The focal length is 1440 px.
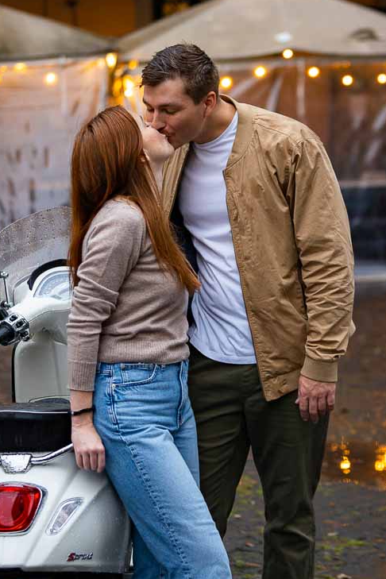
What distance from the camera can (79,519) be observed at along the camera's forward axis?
366 cm

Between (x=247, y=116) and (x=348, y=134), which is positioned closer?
(x=247, y=116)

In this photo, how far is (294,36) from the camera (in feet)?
42.5

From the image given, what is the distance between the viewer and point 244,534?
19.2 ft

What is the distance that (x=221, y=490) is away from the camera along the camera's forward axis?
427 centimetres

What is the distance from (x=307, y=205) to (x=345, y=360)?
5.89 metres

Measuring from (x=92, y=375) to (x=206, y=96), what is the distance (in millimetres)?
852

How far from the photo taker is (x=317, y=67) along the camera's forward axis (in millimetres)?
13365

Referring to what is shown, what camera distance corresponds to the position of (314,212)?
4.03 meters

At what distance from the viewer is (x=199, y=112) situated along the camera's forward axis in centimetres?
396

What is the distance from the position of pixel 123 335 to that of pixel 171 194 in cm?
59

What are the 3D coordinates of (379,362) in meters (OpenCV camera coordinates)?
(1.26, 0.49, 9.72)

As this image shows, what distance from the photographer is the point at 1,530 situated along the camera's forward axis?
3623 mm

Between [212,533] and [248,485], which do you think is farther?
[248,485]

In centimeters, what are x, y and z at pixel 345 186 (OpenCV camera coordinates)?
(149, -101, 1399)

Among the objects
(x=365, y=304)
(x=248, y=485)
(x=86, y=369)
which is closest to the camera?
(x=86, y=369)

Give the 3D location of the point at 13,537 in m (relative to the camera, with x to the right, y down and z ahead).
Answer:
(-0.45, 0.62, 3.61)

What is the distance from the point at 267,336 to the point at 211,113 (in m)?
0.65

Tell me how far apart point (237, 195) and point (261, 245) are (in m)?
0.16

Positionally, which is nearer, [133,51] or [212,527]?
[212,527]

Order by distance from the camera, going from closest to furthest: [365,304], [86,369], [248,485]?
[86,369], [248,485], [365,304]

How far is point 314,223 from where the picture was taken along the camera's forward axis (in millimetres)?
4030

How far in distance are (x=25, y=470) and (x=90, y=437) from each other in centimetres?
19
